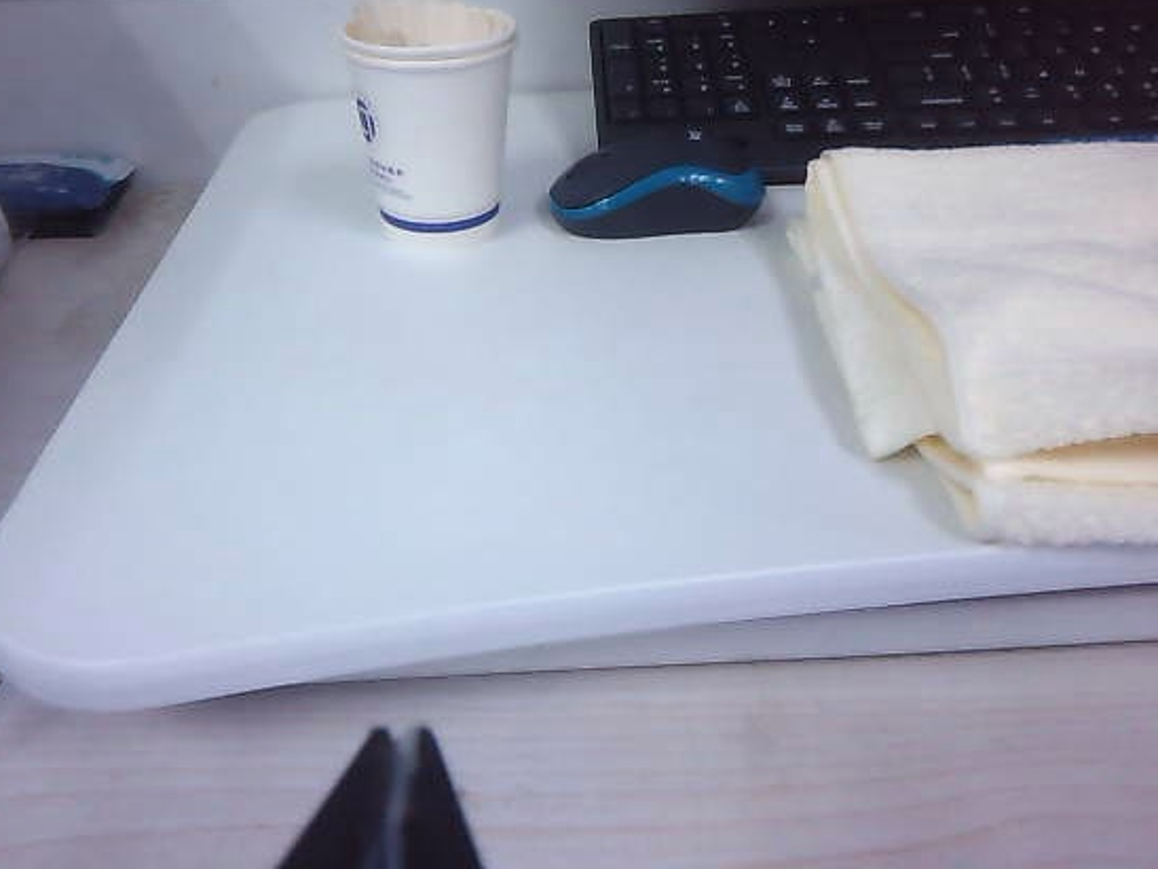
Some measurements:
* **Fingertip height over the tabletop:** 11 cm.
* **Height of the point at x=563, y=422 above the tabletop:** 0 cm.
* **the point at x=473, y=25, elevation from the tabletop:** 9 cm.
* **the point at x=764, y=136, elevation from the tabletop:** 2 cm.
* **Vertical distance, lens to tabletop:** 19 cm.
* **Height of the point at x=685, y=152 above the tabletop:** 3 cm.
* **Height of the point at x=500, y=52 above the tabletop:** 9 cm.
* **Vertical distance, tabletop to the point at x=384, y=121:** 6 cm.
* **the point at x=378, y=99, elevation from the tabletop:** 7 cm.
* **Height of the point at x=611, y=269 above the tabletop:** 0 cm.
